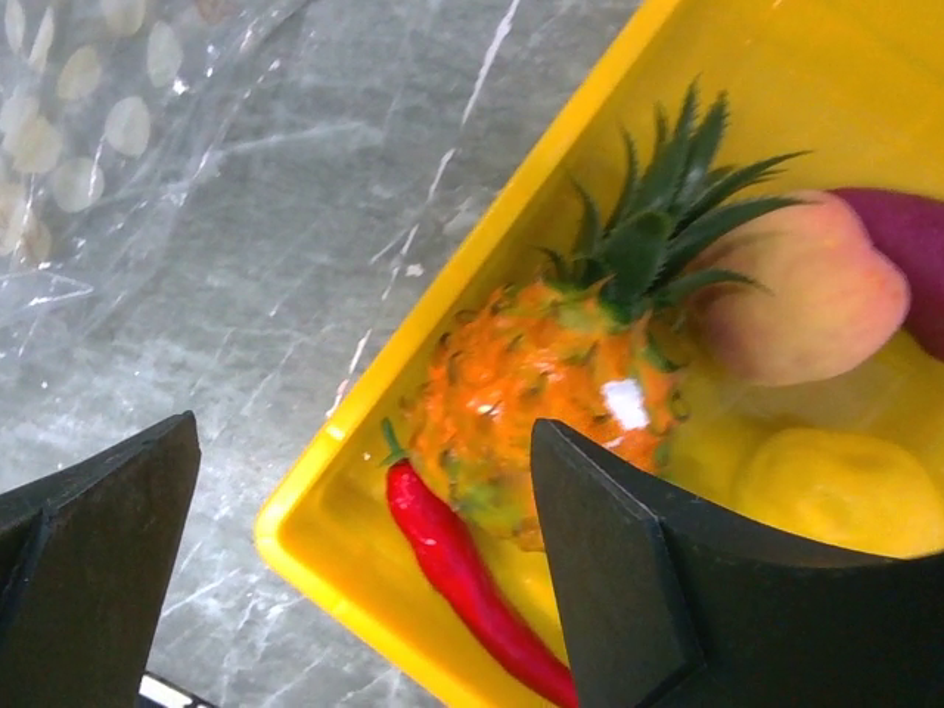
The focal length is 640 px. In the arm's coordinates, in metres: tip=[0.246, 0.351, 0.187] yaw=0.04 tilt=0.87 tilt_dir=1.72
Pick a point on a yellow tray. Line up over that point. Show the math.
Yellow tray: pixel (862, 80)
Spot straight below the gripper: (414, 393)
Error right in the image ≈ 0.207 m
Error up in the image ≈ 0.145 m
Image right, in the arm's axes = (cos(yaw), sin(yaw)) = (cos(0.04), sin(0.04)) = (0.999, 0.040)
Image up, in the arm's axes = (-sin(yaw), cos(yaw)) = (-0.040, 0.999)
Move = error right × image right + error up × image up = 0.207 × (0.999, 0.040) + 0.145 × (-0.040, 0.999) = (0.201, 0.153) m
Goal = tip + move = (0.246, 0.351) + (0.201, 0.153) = (0.447, 0.504) m
Distance to move = √(0.201² + 0.153²) = 0.253 m
Lined up to begin with (within 0.02 m)? 0.253 ≥ 0.02, so no
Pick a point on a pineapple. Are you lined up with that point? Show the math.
Pineapple: pixel (558, 354)
Spot straight below the gripper: (414, 393)
Error right in the image ≈ 0.054 m
Error up in the image ≈ 0.016 m
Image right, in the arm's axes = (cos(yaw), sin(yaw)) = (cos(0.04), sin(0.04)) = (0.999, 0.040)
Image up, in the arm's axes = (-sin(yaw), cos(yaw)) = (-0.040, 0.999)
Move = error right × image right + error up × image up = 0.054 × (0.999, 0.040) + 0.016 × (-0.040, 0.999) = (0.053, 0.018) m
Goal = tip + move = (0.246, 0.351) + (0.053, 0.018) = (0.299, 0.369) m
Distance to move = √(0.053² + 0.018²) = 0.056 m
Lined up (within 0.02 m)? 0.056 ≥ 0.02, so no
